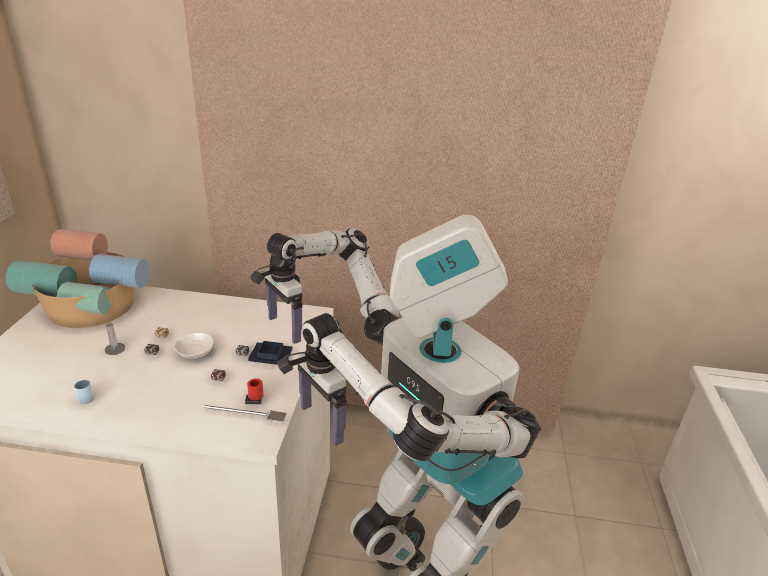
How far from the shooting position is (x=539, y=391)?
8.792 feet

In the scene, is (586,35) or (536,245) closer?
(586,35)

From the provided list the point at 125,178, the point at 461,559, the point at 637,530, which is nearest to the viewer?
the point at 461,559

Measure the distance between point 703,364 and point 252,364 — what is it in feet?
6.917

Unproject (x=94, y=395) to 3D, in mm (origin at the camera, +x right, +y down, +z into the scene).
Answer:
(-834, 310, 1696)

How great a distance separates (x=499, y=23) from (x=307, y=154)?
825mm

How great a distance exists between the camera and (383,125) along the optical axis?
215.3cm

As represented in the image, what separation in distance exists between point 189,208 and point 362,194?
0.893 metres

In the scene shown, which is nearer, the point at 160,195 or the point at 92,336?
the point at 92,336

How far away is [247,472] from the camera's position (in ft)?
5.240

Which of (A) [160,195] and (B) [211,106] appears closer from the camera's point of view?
(B) [211,106]

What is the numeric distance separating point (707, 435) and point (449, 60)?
1.681 metres

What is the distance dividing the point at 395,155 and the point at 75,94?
1411mm

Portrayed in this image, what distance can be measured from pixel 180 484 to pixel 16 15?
6.531 feet

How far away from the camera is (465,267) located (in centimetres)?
126.2

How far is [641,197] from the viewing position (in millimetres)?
2384

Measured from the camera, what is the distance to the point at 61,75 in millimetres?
2450

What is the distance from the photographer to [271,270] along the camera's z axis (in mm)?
1568

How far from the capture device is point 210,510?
1704 mm

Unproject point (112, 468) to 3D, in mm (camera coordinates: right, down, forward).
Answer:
(-758, 504, 1642)

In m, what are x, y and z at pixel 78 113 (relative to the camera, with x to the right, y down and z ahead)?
(-1.311, -0.749, 2.526)

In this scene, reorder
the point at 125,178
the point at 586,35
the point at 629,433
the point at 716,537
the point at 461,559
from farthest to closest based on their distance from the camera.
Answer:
the point at 629,433 > the point at 125,178 > the point at 716,537 > the point at 586,35 > the point at 461,559

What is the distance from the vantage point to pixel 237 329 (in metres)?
2.005
